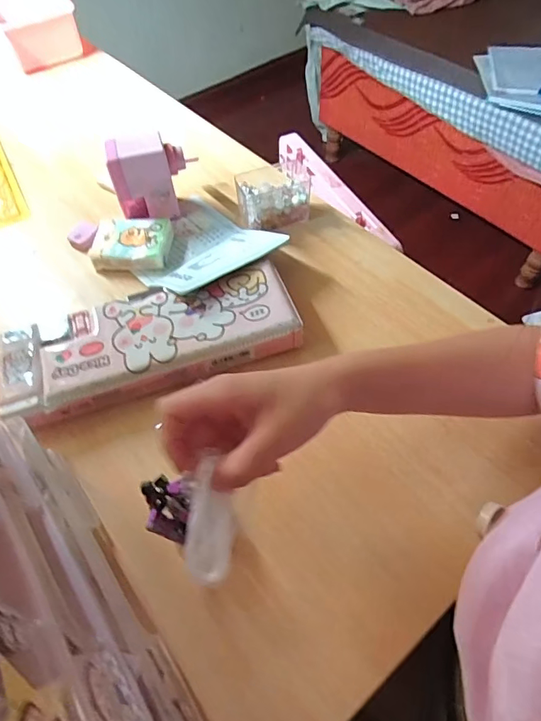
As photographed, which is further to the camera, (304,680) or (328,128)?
(328,128)

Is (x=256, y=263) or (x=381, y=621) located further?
(x=256, y=263)

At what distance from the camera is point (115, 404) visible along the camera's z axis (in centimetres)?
37.3

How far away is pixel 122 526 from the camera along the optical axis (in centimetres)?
32.4

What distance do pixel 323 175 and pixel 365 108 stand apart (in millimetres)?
1079

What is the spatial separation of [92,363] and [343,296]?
226 millimetres

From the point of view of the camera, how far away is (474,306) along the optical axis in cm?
41.1

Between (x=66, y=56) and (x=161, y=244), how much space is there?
20.72 inches

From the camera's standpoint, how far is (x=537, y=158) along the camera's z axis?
1.098m

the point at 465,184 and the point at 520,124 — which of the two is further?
the point at 465,184

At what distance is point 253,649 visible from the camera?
0.275m

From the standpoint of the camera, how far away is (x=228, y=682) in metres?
0.267

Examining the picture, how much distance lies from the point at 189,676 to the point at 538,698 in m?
0.187

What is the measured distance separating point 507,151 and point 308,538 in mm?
1209

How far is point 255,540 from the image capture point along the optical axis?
0.309 meters

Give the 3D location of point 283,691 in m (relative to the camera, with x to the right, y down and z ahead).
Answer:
(0.007, 0.191, 0.264)

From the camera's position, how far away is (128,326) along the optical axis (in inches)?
14.80

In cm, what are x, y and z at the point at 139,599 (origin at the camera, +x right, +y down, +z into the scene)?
(-8.4, 15.3, 29.2)

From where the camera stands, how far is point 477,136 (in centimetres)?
119.9

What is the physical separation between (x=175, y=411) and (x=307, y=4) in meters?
1.709

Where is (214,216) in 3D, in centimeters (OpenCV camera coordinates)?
(-6.1, -15.8, 50.0)

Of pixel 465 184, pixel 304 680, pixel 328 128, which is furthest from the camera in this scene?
pixel 328 128

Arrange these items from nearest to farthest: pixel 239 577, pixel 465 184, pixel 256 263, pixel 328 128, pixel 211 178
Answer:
pixel 239 577 < pixel 256 263 < pixel 211 178 < pixel 465 184 < pixel 328 128
